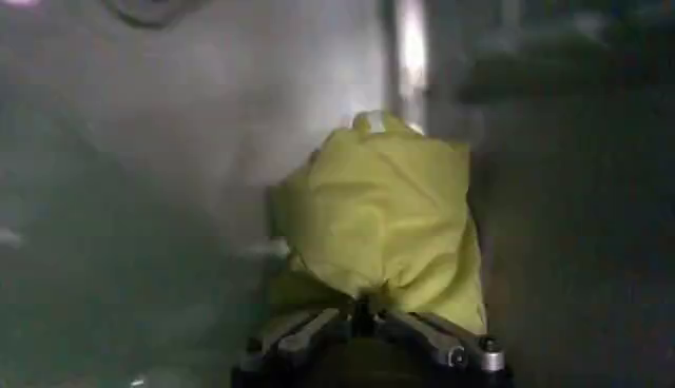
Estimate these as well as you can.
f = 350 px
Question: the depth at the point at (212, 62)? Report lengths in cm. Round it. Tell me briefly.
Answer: Close to 16 cm.

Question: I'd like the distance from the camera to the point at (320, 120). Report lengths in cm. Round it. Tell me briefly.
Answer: Around 19 cm.

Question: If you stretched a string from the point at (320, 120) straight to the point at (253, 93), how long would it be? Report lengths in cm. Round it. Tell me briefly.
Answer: Roughly 4 cm.

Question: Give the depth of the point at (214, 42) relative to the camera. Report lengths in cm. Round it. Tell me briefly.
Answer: Maybe 16 cm.

